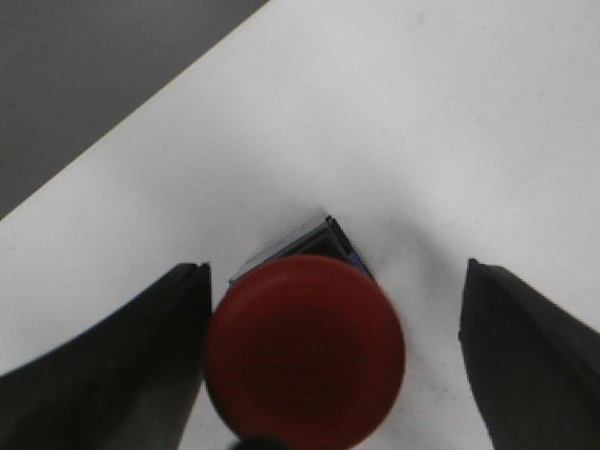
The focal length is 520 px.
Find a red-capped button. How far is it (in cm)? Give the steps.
Location: (303, 345)
Edges: (211, 323), (400, 385)
Apparent span = sqrt((400 - 211)^2 + (385 - 323)^2) = 199 px
Physical span ≈ 3.8 cm
Distance from the camera = focal length * physical span / apparent span = 520 * 3.8 / 199 = 9.9 cm
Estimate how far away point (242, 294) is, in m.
0.10
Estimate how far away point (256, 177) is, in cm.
17.1
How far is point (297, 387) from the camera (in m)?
0.10
